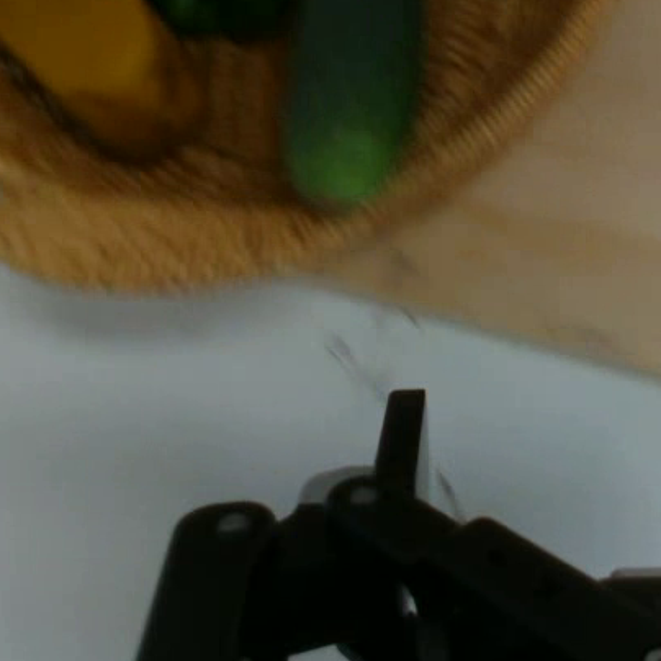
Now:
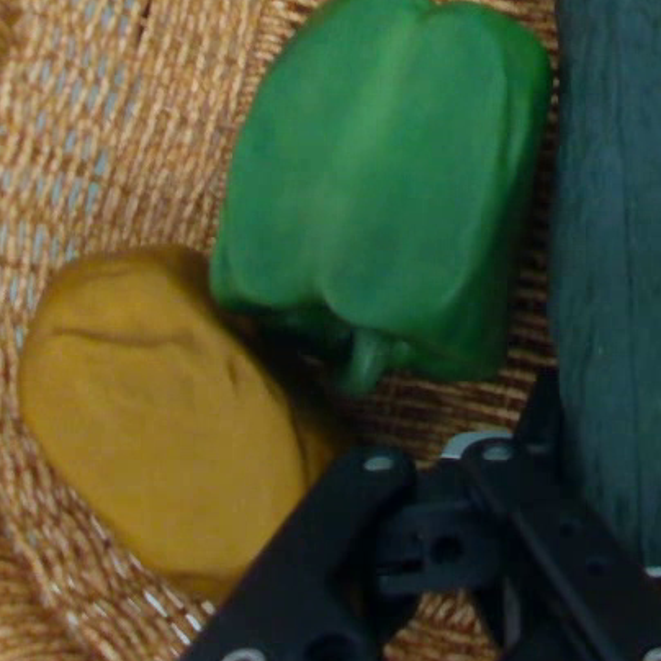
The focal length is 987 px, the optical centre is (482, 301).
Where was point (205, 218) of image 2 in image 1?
out of view
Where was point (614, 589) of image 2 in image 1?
on the gripper
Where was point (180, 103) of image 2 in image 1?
out of view
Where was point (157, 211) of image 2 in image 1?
out of view
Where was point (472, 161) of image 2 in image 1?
out of view
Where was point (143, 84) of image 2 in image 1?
out of view
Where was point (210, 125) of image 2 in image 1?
out of view
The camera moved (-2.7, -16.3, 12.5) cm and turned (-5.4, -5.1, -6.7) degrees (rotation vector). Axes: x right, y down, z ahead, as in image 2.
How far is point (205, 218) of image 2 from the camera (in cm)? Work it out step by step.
In image 1: out of view, so can't triangulate
Depth by eye ≈ 26.6 cm
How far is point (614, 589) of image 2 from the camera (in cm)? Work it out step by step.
In image 1: it moves with the camera, so can't triangulate
Depth by eye ≈ 10.6 cm
